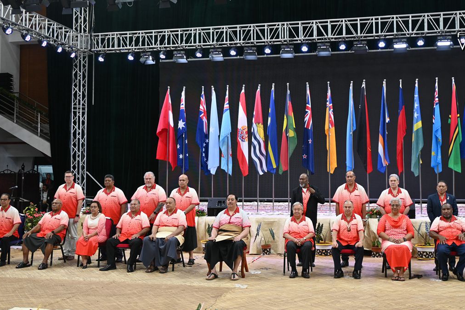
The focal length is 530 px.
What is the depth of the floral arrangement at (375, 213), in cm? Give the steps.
Endpoints: (366, 214), (382, 214)
Real size ≈ 30.1 cm
Size in pixels = 382 - 366 = 16 px
Depth = focal length · real size / size in pixels = 530 · 30.1 / 16 = 997.1 cm
